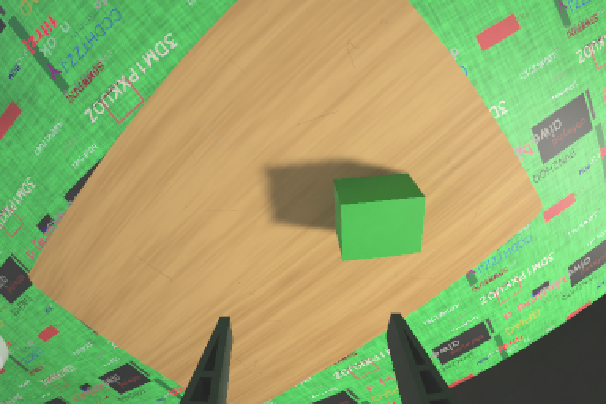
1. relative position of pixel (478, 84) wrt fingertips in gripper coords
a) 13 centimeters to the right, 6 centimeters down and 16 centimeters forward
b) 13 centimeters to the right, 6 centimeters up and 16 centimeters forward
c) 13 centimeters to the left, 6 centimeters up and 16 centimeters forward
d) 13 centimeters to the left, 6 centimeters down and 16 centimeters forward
b
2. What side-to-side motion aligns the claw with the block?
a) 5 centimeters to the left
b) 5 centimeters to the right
b
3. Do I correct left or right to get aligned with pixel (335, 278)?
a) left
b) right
b
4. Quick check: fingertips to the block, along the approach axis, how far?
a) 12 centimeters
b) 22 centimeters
a
